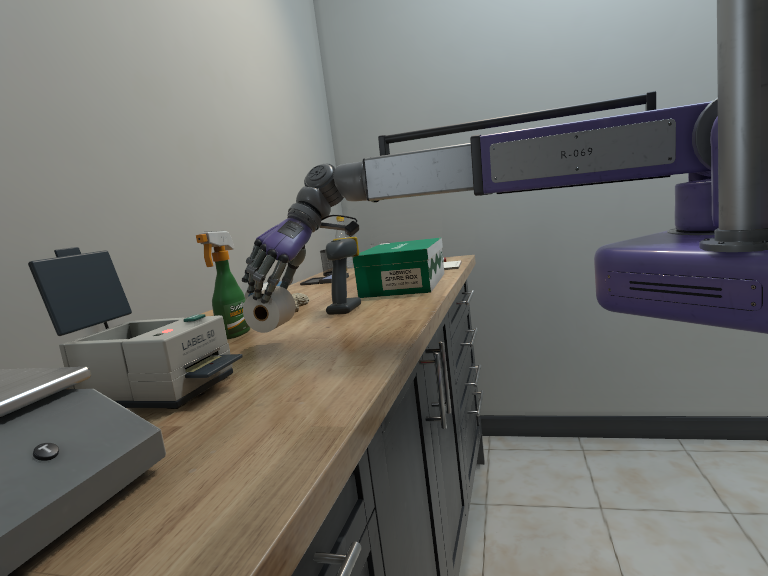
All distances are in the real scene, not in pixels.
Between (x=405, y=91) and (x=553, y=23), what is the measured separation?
2.110 ft

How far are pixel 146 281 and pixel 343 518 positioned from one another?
753 millimetres

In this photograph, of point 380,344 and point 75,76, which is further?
point 75,76

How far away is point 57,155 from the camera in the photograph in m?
0.89

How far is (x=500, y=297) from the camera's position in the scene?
2162mm

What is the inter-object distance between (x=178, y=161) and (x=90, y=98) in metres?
0.26

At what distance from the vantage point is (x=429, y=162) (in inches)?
31.67

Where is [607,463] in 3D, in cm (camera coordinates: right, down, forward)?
(91.6, 71.9, 194.8)

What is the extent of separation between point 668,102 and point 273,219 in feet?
5.16

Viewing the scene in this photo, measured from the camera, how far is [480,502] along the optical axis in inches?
70.97

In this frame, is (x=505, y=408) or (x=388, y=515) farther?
(x=505, y=408)

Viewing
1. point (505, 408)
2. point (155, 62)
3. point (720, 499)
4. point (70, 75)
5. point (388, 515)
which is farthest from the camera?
point (505, 408)

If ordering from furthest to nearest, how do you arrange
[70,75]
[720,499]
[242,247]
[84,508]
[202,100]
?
[720,499]
[242,247]
[202,100]
[70,75]
[84,508]

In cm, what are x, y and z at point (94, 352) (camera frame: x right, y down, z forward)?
(-39.4, 8.8, 64.7)

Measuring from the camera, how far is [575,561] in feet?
4.80

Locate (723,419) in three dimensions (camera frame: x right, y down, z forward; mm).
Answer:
(1427, 553, 1998)

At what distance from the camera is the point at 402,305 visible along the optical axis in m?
1.11

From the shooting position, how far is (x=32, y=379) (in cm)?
47.2

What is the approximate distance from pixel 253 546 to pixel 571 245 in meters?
1.95

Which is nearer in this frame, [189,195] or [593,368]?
[189,195]

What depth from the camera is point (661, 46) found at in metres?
1.81

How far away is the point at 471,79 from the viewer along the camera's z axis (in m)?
2.02

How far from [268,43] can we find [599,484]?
2050mm
